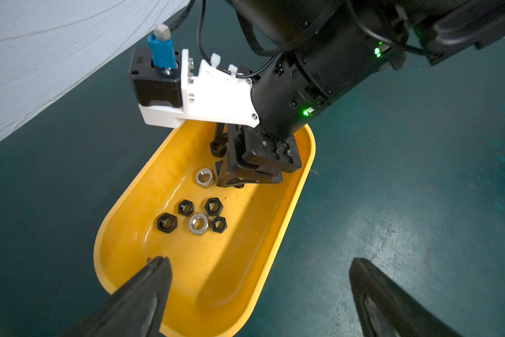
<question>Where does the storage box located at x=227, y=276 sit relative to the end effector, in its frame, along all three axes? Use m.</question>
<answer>left: 0.040 m, down: 0.129 m, forward: 0.082 m</answer>
